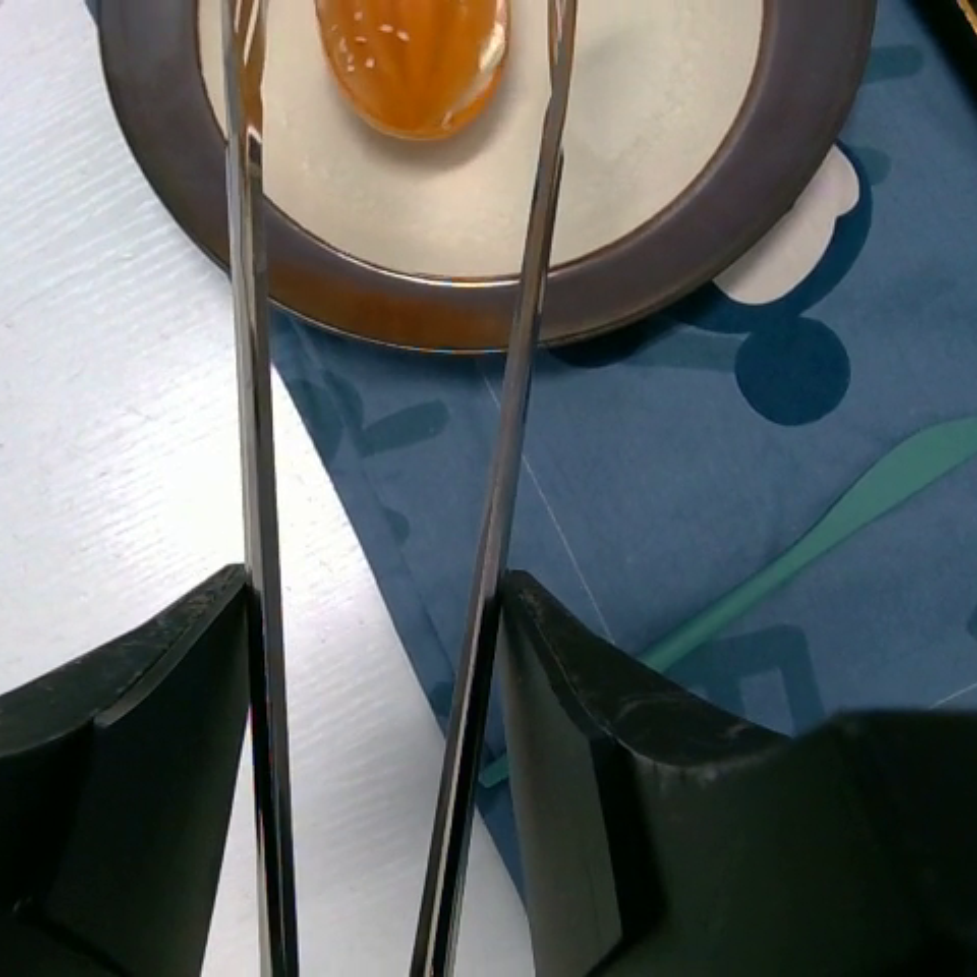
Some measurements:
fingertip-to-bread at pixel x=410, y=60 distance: 6.1 inches
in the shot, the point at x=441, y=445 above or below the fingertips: above
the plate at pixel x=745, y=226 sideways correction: right: 3.9 inches
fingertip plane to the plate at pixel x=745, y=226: 4.6 inches
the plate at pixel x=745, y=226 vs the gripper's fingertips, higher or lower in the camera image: higher
